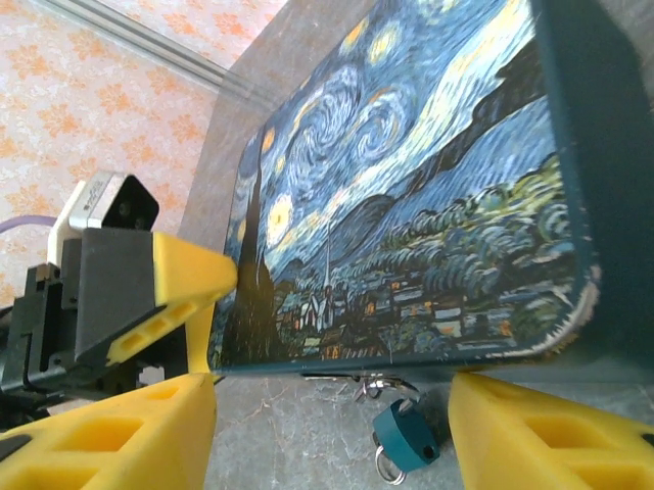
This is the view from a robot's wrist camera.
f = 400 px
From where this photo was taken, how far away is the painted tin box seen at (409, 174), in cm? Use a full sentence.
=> Seen from the camera, the painted tin box seen at (409, 174) lies at a depth of 10.3 cm.
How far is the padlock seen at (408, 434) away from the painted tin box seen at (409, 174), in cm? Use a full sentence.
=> The real-world distance between the padlock seen at (408, 434) and the painted tin box seen at (409, 174) is approximately 10.3 cm.
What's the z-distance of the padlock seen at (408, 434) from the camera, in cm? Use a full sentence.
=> Along the camera's viewing axis, the padlock seen at (408, 434) is 15.1 cm out.
